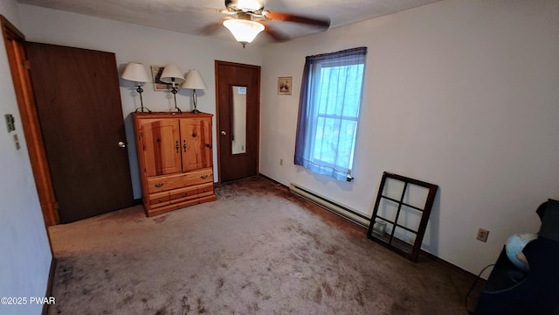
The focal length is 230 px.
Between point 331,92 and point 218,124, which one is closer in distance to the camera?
point 331,92

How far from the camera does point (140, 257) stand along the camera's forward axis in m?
2.05

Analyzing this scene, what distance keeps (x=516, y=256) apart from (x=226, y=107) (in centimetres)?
352

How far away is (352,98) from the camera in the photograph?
255 cm

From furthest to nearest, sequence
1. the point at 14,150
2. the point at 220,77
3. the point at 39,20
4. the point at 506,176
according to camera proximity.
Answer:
1. the point at 220,77
2. the point at 39,20
3. the point at 506,176
4. the point at 14,150

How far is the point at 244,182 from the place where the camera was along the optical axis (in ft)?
13.0

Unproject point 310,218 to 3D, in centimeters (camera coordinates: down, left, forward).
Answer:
(77, -39, 286)

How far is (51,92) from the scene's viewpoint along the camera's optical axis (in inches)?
88.7

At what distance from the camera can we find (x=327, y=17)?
1.49 m

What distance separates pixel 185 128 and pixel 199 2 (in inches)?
54.3

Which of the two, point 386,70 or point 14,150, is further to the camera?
point 386,70

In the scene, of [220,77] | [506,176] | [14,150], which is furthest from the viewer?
[220,77]

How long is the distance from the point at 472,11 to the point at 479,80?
20.4 inches

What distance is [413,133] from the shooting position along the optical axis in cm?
219

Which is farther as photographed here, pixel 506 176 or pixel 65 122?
pixel 65 122

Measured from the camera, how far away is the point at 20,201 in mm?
1416

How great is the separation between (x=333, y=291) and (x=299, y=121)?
208cm

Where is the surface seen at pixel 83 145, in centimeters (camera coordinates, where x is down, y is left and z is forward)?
(-13, 217, 250)

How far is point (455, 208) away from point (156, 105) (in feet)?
11.6

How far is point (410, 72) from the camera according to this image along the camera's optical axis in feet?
7.00

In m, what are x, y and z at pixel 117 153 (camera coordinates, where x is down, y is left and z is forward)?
(-0.05, 1.95, 2.72)

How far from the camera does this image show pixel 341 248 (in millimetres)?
2312

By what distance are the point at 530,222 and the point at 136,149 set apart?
3.93m
